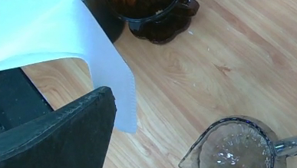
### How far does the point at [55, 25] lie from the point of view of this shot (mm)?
163 mm

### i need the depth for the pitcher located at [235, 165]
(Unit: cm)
31.1 cm

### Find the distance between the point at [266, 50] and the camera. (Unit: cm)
42.4 cm

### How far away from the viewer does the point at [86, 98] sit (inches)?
5.3 in

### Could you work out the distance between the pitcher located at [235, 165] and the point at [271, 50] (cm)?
18.4 cm

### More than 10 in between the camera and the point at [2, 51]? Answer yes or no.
No

